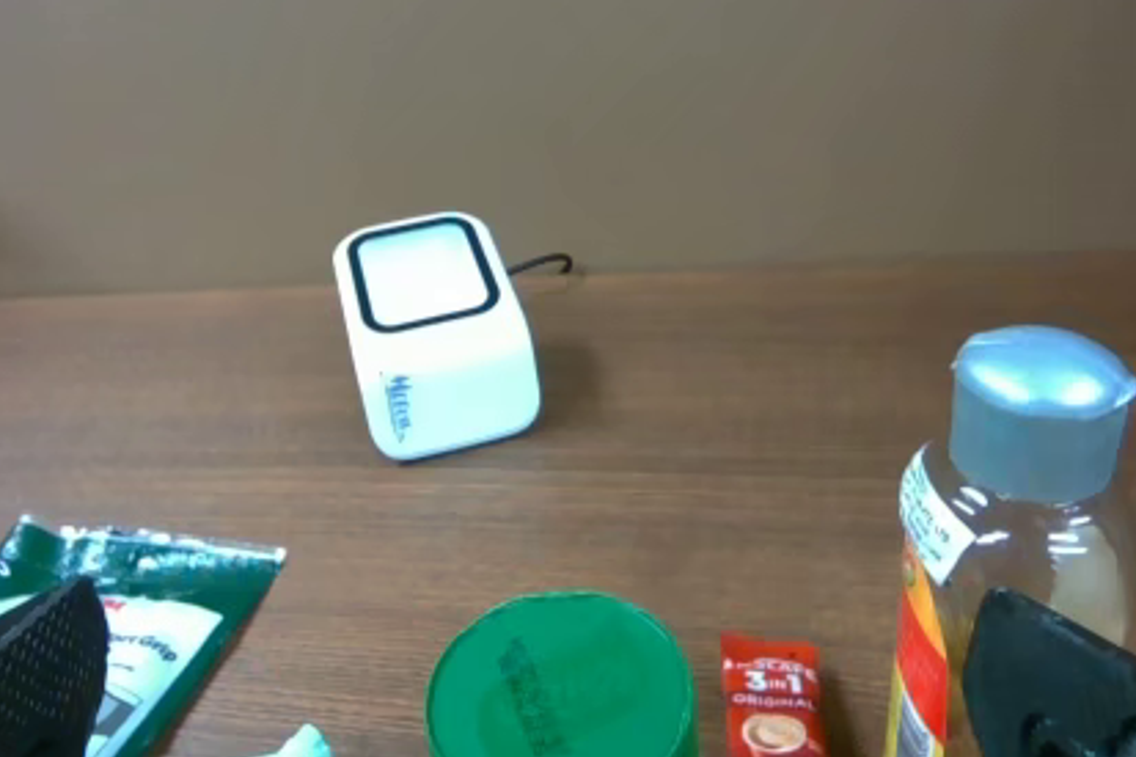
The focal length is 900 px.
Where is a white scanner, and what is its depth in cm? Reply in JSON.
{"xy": [424, 290], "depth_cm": 46.6}
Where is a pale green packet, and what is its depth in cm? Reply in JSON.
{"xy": [180, 584], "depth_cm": 38.4}
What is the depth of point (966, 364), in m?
0.183
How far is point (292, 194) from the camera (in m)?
0.656
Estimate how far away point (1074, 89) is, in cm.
53.7
